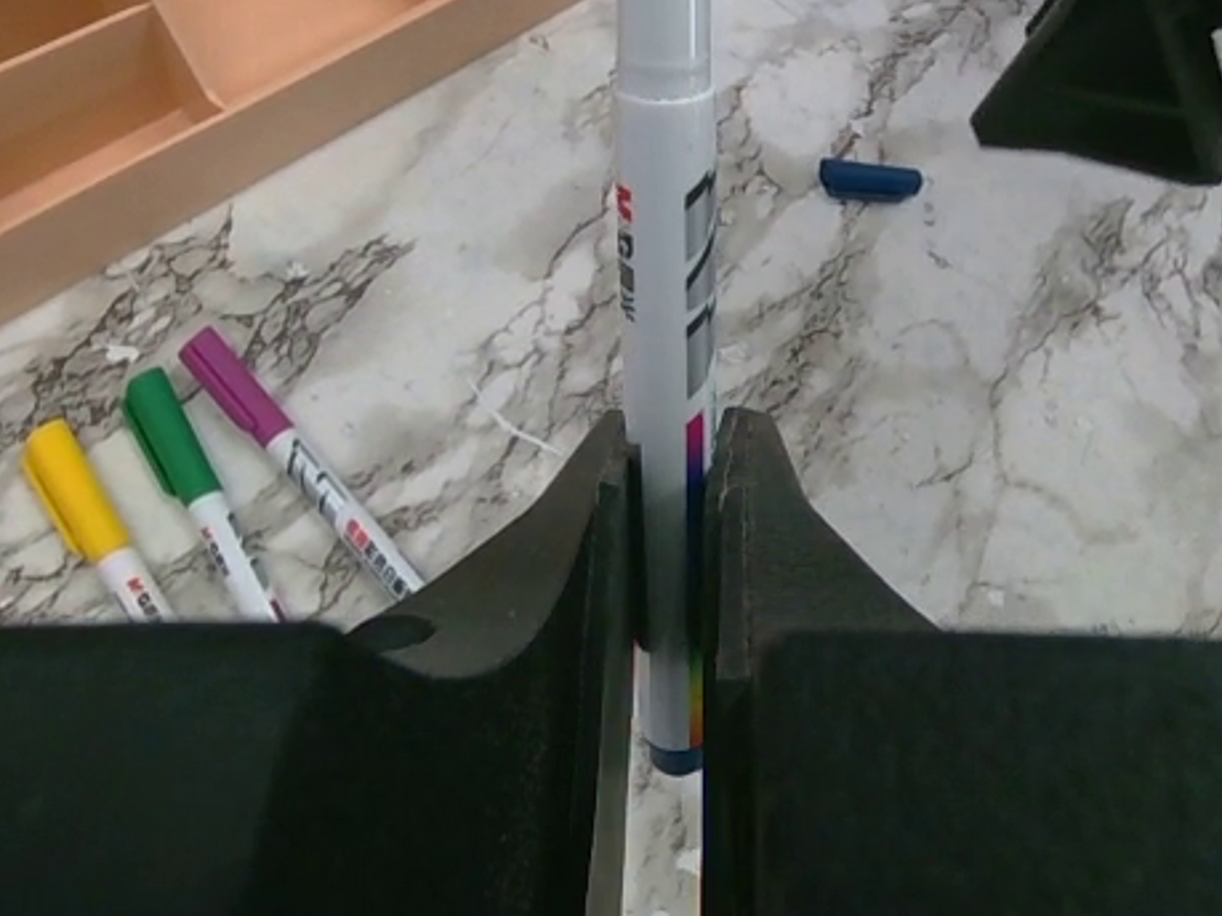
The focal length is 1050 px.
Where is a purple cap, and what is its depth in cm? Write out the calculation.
Position in the image: (211, 360)
Opposite edges: (194, 340), (274, 436)
Size in pixels = √((274 − 194)² + (436 − 340)²) = 125 px
True size ≈ 3.7 cm
Depth = focal length × true size / size in pixels = 1050 × 3.7 / 125 = 31.1 cm
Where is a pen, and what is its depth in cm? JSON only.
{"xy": [158, 424], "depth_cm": 29.2}
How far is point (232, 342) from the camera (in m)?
0.319
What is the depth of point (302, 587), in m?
0.295
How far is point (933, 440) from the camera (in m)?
0.378
